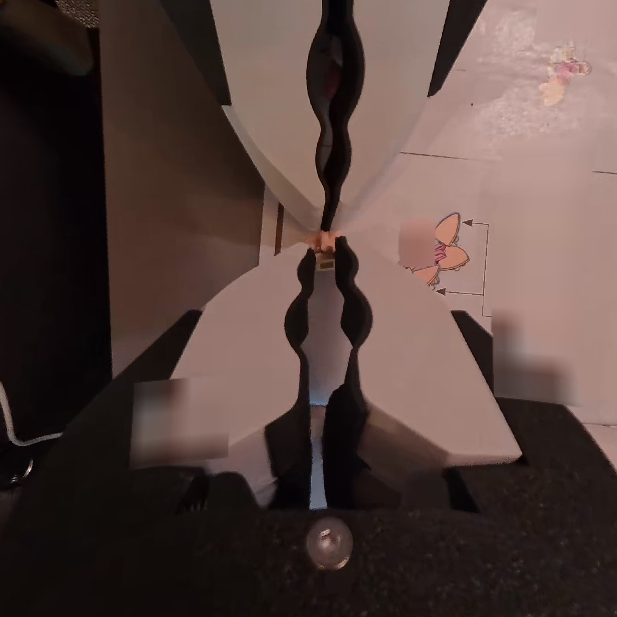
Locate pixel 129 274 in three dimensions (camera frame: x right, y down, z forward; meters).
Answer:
(-0.067, -0.014, 0.150)

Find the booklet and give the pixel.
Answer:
(569, 339)

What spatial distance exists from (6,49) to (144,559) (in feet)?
1.02

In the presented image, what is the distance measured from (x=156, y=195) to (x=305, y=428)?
4.46 inches

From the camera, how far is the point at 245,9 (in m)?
0.09

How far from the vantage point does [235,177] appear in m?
0.15

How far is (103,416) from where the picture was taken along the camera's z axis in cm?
7.3

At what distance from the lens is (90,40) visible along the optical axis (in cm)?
26.2

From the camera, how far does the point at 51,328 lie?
0.22 meters

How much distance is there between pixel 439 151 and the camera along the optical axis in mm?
145

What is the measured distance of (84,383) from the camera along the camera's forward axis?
258 mm

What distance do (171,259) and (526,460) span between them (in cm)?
13.1

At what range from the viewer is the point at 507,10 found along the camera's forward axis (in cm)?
14.1

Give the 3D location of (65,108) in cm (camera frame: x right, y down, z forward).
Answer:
(-15.9, -13.4, 25.3)
